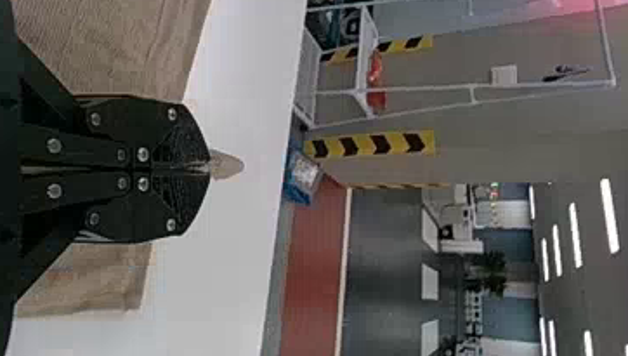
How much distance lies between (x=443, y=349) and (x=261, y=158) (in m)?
8.897

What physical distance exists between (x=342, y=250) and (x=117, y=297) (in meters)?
2.736

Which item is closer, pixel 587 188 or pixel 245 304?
pixel 245 304

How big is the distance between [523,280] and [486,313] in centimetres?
157.8

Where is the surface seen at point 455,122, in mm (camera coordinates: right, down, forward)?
(758, -298, 1967)

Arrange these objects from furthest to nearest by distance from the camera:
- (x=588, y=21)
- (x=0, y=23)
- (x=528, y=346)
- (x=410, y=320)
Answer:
1. (x=528, y=346)
2. (x=410, y=320)
3. (x=588, y=21)
4. (x=0, y=23)

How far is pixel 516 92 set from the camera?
73.60 inches

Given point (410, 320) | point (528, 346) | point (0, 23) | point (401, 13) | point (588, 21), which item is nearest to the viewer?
point (0, 23)

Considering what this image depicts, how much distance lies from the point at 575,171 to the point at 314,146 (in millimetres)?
1566

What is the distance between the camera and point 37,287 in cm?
22.6

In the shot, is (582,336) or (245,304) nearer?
(245,304)

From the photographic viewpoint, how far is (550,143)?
183.1 cm

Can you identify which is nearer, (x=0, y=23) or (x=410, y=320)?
(x=0, y=23)

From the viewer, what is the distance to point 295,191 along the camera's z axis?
2.125 metres

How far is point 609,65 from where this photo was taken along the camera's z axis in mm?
1510

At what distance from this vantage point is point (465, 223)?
28.018ft

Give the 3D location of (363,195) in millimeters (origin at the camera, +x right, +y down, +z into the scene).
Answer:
(463, 159, 3494)

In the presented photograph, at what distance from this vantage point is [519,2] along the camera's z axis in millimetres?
1914

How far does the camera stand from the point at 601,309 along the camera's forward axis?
5.712m

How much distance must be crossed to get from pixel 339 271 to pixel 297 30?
2.487 meters

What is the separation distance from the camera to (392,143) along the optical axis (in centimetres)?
210.1

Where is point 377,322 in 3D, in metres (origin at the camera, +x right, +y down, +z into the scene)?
(0.630, 1.422, 3.727)

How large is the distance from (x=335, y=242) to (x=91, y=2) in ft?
8.694
